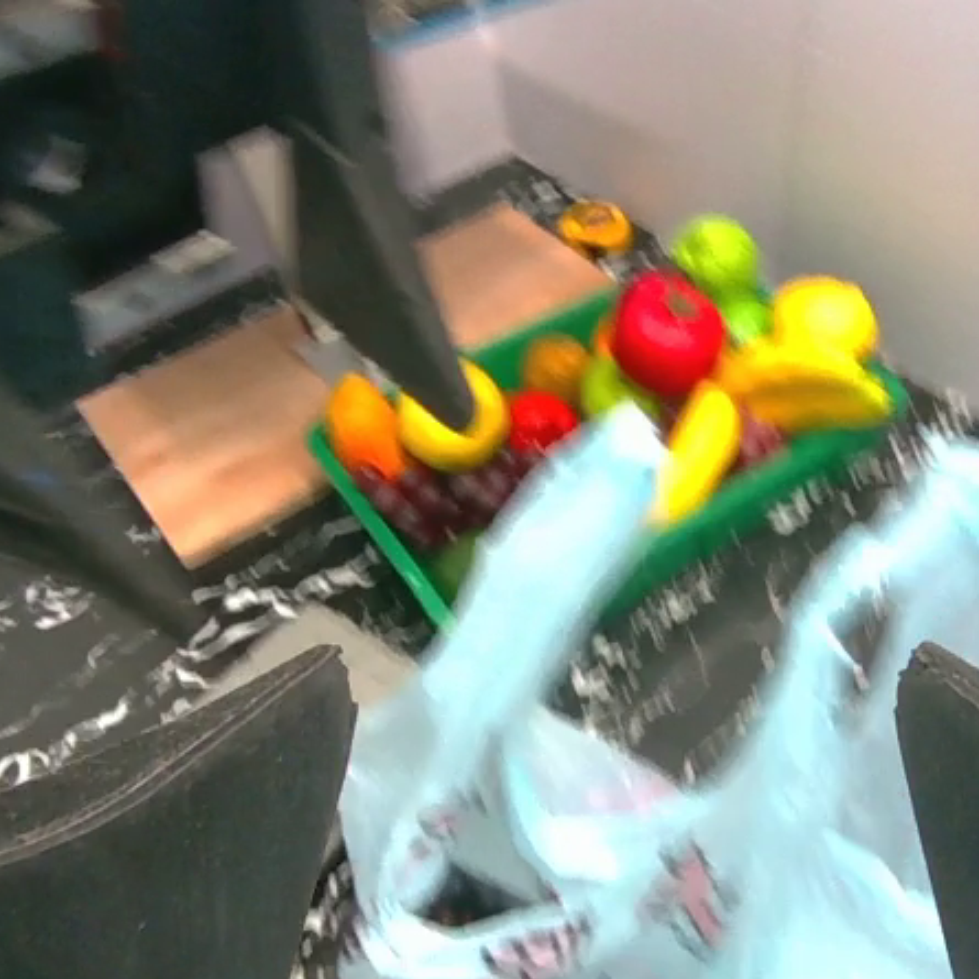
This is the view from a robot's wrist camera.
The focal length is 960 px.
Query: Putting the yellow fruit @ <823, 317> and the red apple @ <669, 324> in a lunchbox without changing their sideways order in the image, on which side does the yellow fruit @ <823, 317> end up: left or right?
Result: right
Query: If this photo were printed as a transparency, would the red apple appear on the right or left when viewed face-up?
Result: right
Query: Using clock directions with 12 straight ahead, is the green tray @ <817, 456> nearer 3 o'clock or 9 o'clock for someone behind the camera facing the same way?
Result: 3 o'clock
